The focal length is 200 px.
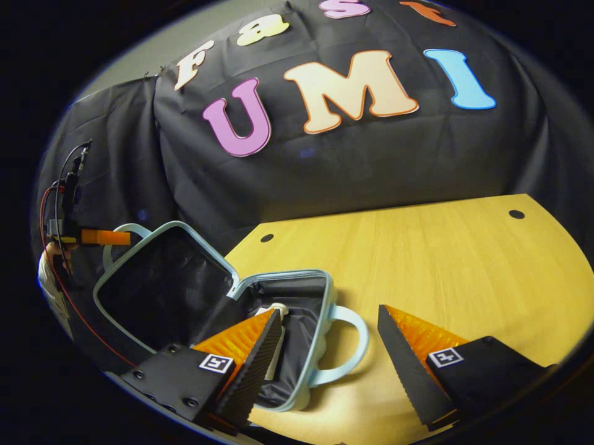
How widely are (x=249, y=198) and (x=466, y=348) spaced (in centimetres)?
82.1

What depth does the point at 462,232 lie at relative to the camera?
0.39 m

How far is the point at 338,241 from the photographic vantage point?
569 mm

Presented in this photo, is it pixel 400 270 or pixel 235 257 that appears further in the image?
pixel 235 257

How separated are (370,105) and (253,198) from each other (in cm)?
58.2

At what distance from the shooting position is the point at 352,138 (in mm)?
543

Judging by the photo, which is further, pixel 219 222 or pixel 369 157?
pixel 219 222

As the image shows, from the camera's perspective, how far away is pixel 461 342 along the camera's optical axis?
0.06 m

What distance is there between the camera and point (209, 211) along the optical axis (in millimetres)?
917

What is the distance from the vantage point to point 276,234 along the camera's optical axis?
74.0cm

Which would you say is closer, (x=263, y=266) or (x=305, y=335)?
(x=305, y=335)

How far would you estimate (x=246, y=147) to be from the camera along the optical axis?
66.4 centimetres

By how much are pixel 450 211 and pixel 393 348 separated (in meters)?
0.59

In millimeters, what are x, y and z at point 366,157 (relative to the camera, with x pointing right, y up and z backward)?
(212, 233, -562)

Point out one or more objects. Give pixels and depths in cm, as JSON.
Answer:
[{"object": "suitcase", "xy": [287, 346], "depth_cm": 28.4}, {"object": "pale wooden tabletop", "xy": [438, 259], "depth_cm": 35.4}]

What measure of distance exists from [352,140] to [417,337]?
601mm

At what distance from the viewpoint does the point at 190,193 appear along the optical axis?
889 millimetres

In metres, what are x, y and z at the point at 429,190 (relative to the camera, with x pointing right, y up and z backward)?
(0.430, 0.127, -0.539)
